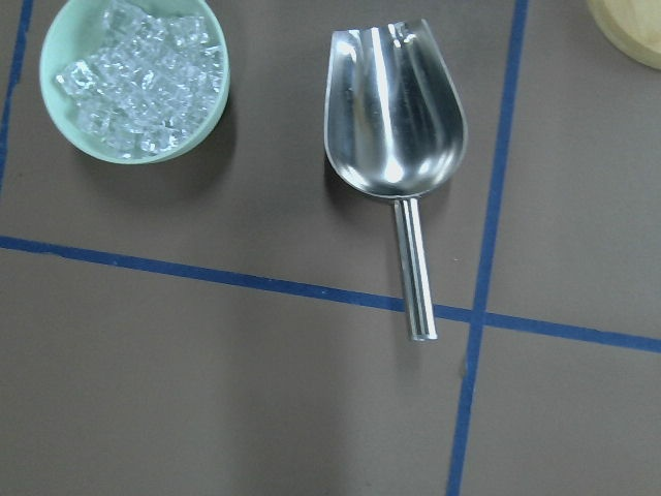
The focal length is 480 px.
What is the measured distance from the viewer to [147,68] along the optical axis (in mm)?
354

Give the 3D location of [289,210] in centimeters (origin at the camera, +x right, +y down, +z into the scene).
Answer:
(-3.3, -2.9, 37.6)

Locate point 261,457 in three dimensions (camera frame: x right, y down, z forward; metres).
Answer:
(-0.054, 0.164, 0.372)

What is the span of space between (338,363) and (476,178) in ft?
0.583

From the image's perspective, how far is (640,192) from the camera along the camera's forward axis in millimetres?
357

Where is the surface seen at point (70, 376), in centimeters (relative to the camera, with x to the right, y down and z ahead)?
(-21.1, 10.5, 38.6)

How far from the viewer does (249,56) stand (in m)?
0.383

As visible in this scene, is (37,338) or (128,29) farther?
(37,338)

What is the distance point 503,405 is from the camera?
0.359 m

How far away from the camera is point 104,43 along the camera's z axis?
0.356 metres

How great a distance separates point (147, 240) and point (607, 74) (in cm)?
38.1

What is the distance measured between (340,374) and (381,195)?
0.470 ft

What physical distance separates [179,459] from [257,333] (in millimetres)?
118

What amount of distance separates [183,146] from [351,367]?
204 millimetres

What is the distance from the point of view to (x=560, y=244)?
36.0 cm

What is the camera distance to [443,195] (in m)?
0.368

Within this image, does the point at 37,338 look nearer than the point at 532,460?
No

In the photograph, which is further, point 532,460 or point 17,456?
point 17,456

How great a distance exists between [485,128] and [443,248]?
9.8cm

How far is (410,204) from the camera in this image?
1.059ft

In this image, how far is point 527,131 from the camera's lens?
0.365 m
